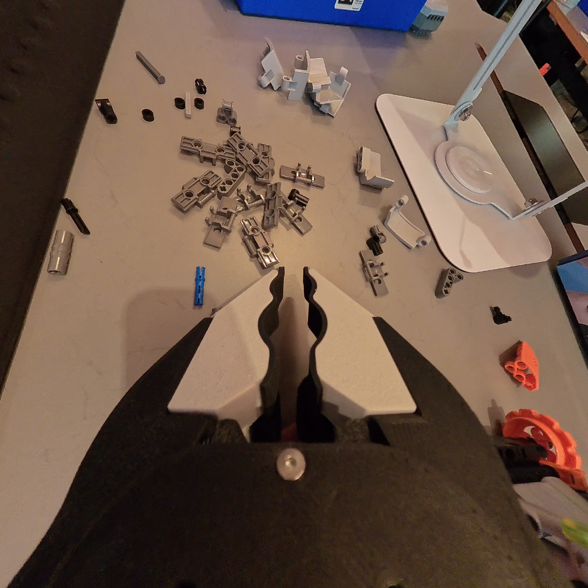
- Distance from camera: which is greater, pixel (x=67, y=440) or pixel (x=543, y=510)?
- pixel (x=67, y=440)
- If you measured from the camera, would pixel (x=420, y=378) or pixel (x=420, y=297) be closer?
- pixel (x=420, y=378)
- Ranking pixel (x=32, y=367) and pixel (x=351, y=19) by distance from the camera, which comes out farther?
- pixel (x=351, y=19)
- From this vantage point, how far off is pixel (x=503, y=85)? Answer in centimeters.
- approximately 41 centimetres
- dist pixel (x=503, y=85) to pixel (x=543, y=510)? Answer in centimeters.
- approximately 59 centimetres
- Estimate the true distance between pixel (x=420, y=378) and pixel (x=420, y=297). Answer in centimeters.
- approximately 15 centimetres
